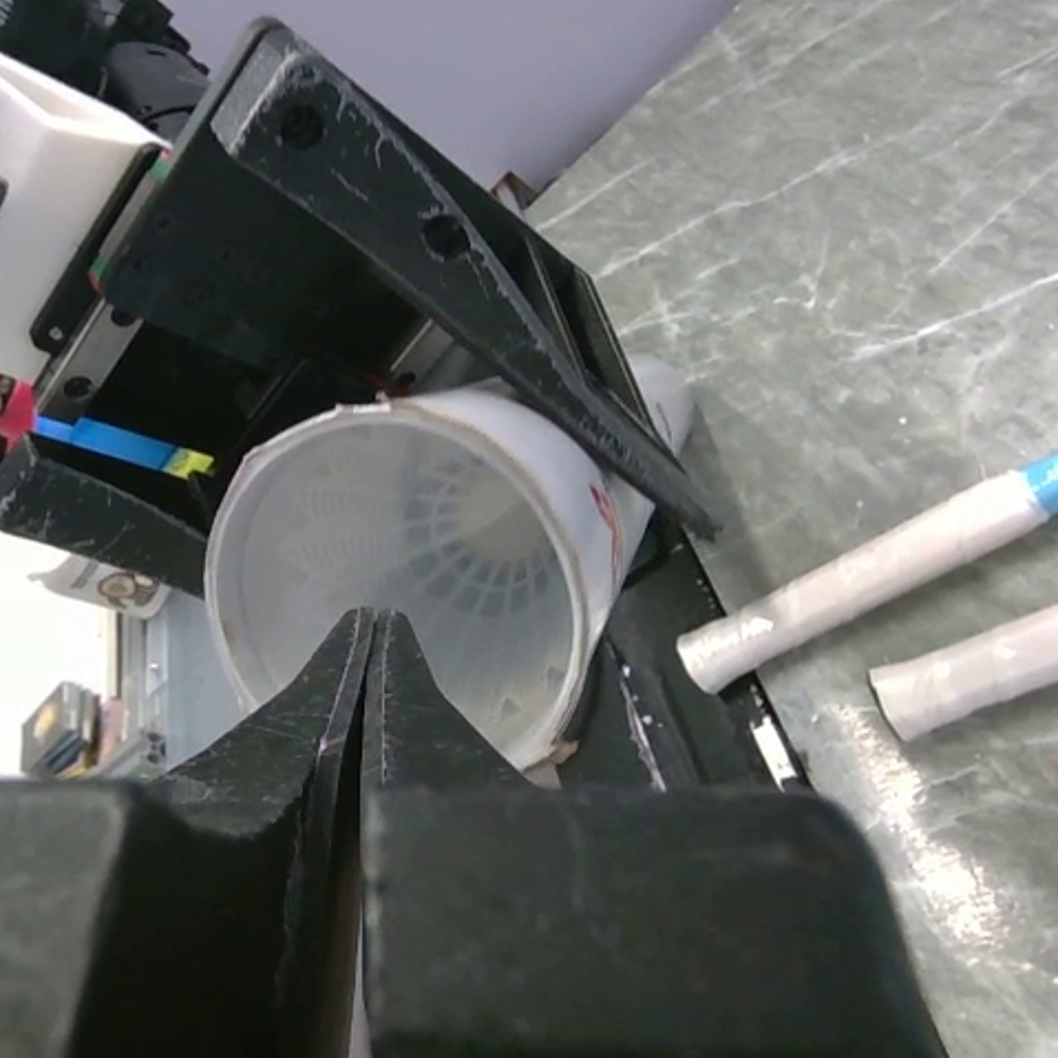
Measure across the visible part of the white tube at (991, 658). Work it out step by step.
True size ≈ 2.6 cm
Edge pixels: (983, 635), (1006, 701)
Apparent size = √((1006 - 983)² + (701 - 635)²) = 70 px
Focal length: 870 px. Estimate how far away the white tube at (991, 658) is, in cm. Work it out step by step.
Depth = focal length × true size / apparent size = 870 × 2.6 / 70 = 32.3 cm
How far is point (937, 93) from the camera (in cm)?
45.9
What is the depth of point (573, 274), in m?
0.21
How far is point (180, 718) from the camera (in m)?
0.79
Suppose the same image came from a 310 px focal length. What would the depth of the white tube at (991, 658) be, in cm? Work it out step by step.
Depth = focal length × true size / apparent size = 310 × 2.6 / 70 = 11.5 cm
